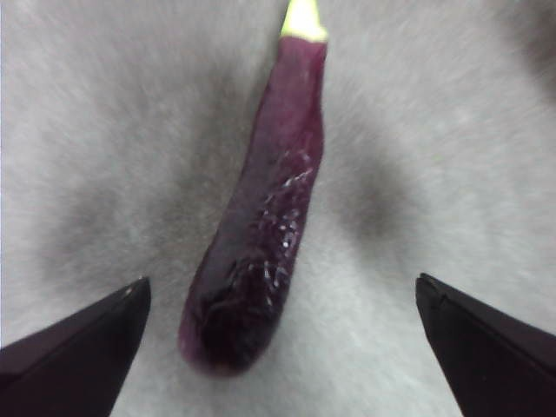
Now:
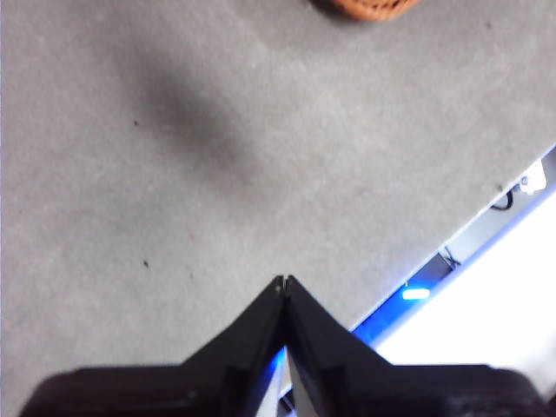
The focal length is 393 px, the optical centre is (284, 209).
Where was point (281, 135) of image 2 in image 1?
out of view
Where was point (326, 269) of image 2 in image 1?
out of view
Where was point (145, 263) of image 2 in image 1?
out of view
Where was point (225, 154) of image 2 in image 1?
out of view
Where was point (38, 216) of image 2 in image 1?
out of view
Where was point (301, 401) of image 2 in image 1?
on the gripper
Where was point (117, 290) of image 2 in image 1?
out of view
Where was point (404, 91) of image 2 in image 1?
out of view
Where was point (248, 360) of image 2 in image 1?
on the gripper
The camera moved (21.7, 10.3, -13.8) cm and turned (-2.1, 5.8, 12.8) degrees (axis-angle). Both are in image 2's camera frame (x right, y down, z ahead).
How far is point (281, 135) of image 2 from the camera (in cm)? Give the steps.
Match in image 1: out of view, so can't triangulate
Depth: about 35.4 cm
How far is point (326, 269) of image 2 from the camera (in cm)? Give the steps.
Match in image 1: out of view, so can't triangulate
Depth: about 34.0 cm
